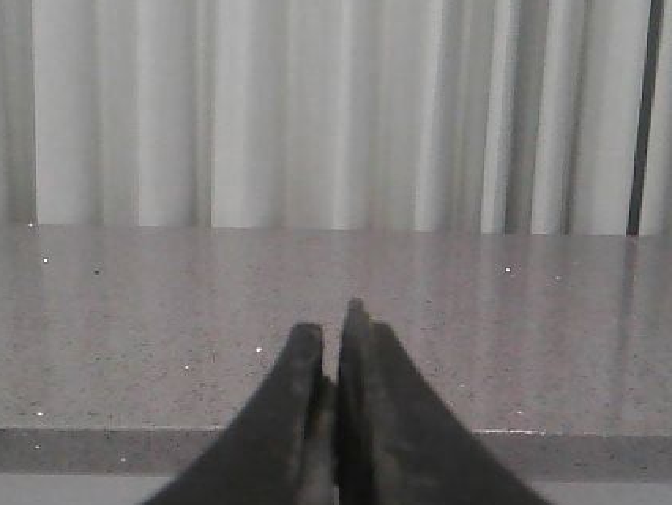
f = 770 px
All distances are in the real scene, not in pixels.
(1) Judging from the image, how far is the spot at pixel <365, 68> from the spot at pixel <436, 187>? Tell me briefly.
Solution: Looks like 21.5 cm.
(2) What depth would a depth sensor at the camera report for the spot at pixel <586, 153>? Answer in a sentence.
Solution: I'd estimate 122.6 cm.
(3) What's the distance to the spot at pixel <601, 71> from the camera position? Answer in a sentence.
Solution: It's about 118.4 cm away.
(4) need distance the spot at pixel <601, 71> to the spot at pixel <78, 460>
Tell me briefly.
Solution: Approximately 94.1 cm.
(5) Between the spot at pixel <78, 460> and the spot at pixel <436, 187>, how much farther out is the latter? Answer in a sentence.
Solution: The spot at pixel <436, 187> sits 58.6 cm further back.
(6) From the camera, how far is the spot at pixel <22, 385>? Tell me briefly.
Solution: 67.9 cm, roughly.
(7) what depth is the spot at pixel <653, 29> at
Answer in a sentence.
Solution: It's about 116.3 cm away.
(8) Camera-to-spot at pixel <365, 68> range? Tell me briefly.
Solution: 117.1 cm.
